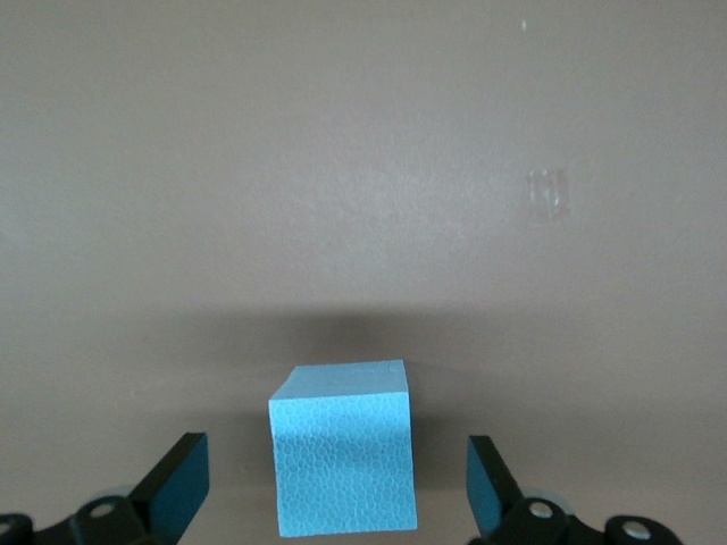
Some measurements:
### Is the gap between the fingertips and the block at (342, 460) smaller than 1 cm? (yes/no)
No

